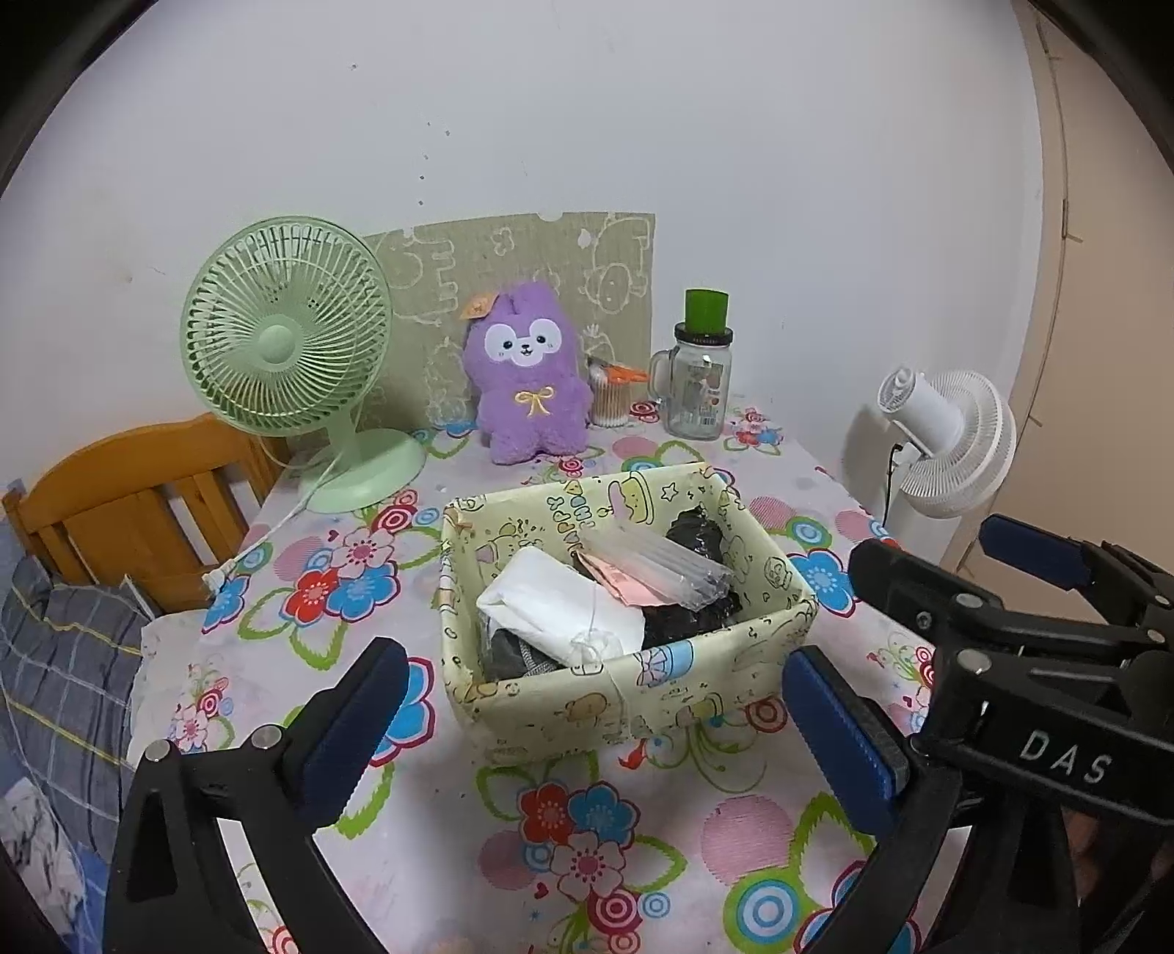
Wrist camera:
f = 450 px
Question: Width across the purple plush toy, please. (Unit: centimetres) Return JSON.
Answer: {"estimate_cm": 12}

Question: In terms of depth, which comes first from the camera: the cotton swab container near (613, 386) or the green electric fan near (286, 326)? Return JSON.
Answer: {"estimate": "green electric fan"}

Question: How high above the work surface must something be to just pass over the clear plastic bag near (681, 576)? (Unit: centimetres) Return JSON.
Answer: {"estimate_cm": 9}

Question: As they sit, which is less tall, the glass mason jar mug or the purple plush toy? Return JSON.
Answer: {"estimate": "glass mason jar mug"}

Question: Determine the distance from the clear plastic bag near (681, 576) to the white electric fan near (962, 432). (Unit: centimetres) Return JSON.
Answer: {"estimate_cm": 69}

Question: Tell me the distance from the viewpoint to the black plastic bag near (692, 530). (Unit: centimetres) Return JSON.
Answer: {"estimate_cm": 29}

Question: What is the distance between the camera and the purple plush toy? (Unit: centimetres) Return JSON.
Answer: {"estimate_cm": 48}

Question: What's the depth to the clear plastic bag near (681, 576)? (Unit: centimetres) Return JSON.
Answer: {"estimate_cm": 25}

